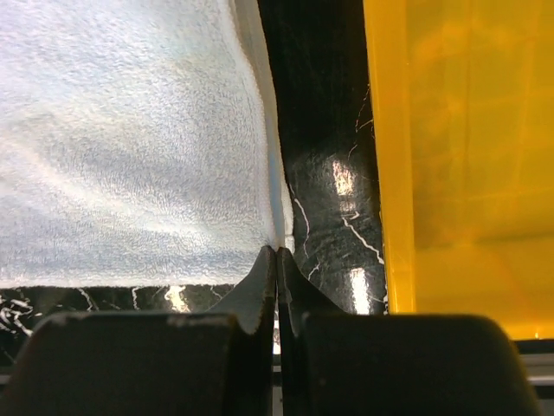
**Question:** Distance of the spot at (474, 263) from camera < 3 inches? Answer yes or no.
**Answer:** No.

**Question:** If I'm looking through this camera, how far away is the spot at (144, 138)? A rough figure will do. Tell me briefly.
**Answer:** Around 7 inches.

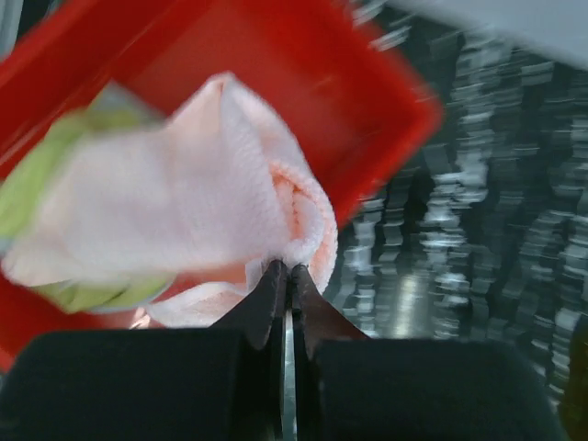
**Question:** Distance of the spot at (276, 420) from camera < 1 inch? Answer yes or no.
**Answer:** No.

**Question:** If I'm looking through this camera, how far away is the spot at (329, 155)? A rough figure will do. Tell me briefly.
**Answer:** Around 17 inches.

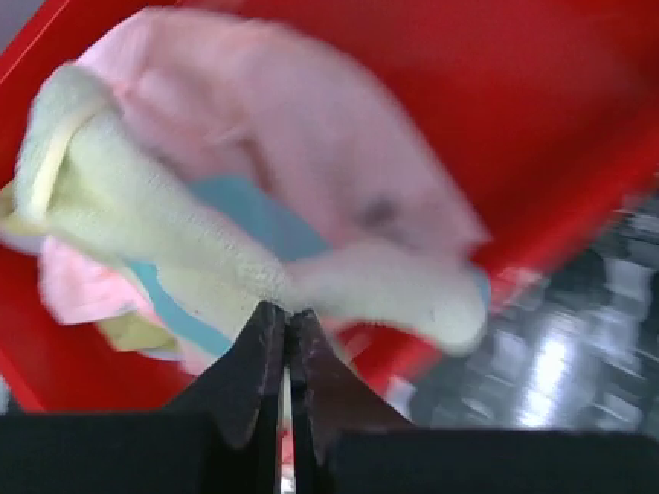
**Question:** Distance of the spot at (353, 397) from camera < 8 inches? Answer yes or no.
**Answer:** Yes.

**Question:** If I'm looking through this camera, how far away is the spot at (37, 360)? A rough figure will do. Tell me briefly.
**Answer:** Around 14 inches.

